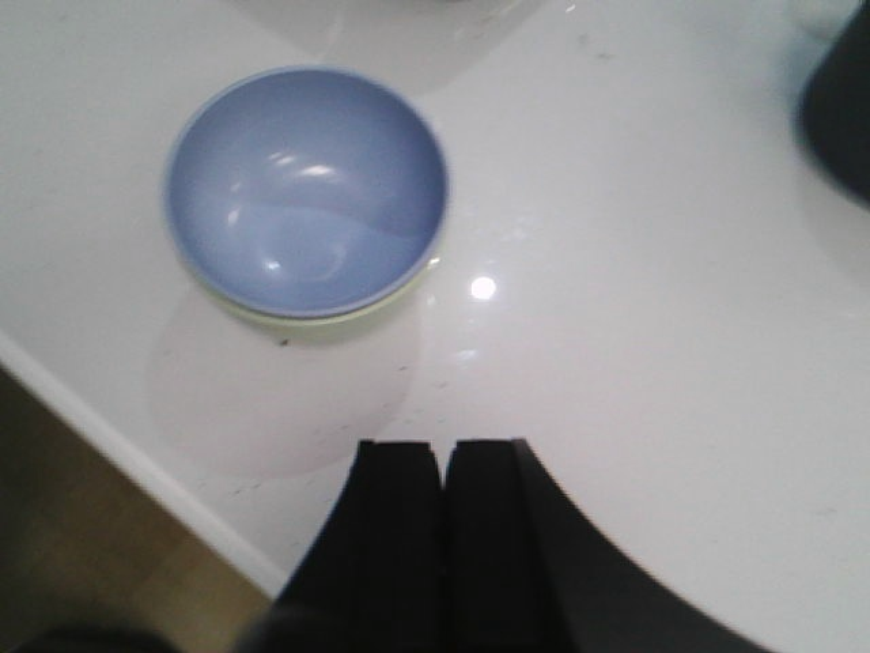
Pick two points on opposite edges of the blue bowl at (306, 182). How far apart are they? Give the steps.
True span ~ 13.3 cm
Opposite edges: (166, 194), (446, 194)
Span in pixels = 446 - 166 = 280 px
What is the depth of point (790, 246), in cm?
41.2
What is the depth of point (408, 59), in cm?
48.1
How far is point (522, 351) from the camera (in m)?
0.365
